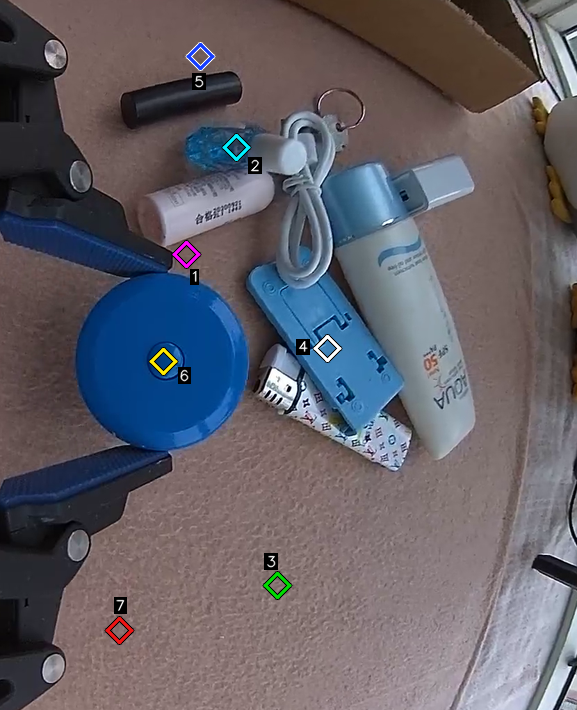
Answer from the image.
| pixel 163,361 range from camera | 0.107 m |
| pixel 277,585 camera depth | 0.167 m |
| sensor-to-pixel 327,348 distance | 0.172 m |
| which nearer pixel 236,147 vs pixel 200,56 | pixel 236,147 |
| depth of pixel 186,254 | 0.159 m |
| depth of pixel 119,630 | 0.132 m |
